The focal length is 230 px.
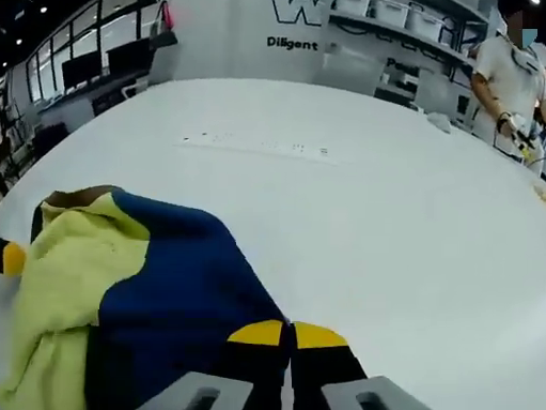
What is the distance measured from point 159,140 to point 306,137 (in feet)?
0.84

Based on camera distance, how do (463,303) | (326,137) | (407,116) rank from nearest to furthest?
(463,303) → (326,137) → (407,116)

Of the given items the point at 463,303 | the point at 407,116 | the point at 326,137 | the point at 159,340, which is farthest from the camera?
the point at 407,116

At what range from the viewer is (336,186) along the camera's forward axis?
0.27 metres

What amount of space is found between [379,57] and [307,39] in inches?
31.53

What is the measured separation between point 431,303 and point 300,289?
4.78 inches

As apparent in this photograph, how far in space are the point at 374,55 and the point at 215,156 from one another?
8.109 feet

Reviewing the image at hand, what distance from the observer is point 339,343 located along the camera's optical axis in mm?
78

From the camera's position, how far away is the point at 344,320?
14.4 cm

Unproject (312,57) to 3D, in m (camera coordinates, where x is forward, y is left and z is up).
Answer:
(2.013, -0.399, 1.587)

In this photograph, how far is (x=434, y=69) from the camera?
173.3 centimetres

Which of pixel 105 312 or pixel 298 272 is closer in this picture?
pixel 105 312

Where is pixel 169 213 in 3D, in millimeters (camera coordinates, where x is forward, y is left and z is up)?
(164, 82, -6)

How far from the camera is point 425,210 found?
0.808 ft

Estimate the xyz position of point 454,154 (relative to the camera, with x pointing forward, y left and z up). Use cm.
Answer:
(42.3, -45.5, 13.6)

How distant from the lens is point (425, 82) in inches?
56.65

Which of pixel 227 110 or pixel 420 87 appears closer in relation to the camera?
pixel 227 110

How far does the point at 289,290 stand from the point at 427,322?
12.4cm

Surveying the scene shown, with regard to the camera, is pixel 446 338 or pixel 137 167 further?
pixel 137 167

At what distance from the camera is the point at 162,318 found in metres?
0.12

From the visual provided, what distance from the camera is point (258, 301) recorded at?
125mm

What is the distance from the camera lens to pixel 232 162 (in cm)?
29.8

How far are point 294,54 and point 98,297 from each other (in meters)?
2.57
